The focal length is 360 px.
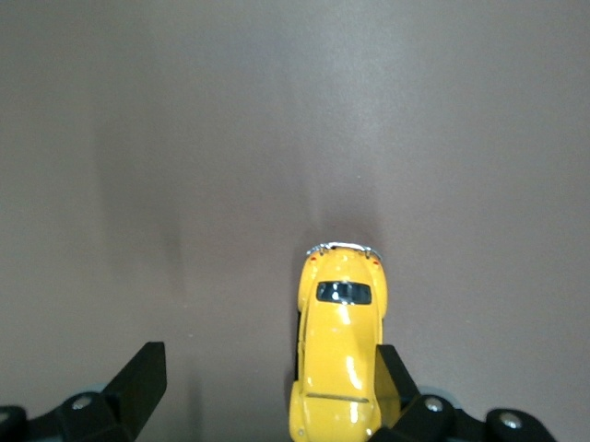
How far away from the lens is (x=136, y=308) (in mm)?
210

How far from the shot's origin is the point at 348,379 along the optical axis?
0.173 meters

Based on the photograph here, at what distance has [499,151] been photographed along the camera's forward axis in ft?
0.646

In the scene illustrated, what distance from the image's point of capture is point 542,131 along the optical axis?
195 millimetres

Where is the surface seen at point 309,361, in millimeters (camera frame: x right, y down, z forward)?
(6, 69, 177)

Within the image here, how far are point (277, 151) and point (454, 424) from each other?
156mm

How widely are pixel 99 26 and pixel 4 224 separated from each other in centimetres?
13.6

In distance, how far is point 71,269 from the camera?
0.703ft

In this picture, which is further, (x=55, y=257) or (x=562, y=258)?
(x=55, y=257)

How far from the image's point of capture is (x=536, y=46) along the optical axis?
0.197 m

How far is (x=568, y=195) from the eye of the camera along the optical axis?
193 mm

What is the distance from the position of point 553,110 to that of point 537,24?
1.93 inches

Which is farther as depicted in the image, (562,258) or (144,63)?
(144,63)

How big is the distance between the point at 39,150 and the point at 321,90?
0.579ft

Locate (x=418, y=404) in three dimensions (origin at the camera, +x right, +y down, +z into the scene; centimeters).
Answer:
(3.6, 5.4, 10.5)

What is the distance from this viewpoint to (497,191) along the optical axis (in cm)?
19.6

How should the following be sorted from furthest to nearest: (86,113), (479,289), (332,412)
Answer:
(86,113)
(479,289)
(332,412)

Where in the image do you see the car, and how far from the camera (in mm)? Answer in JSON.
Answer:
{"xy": [341, 350], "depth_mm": 173}
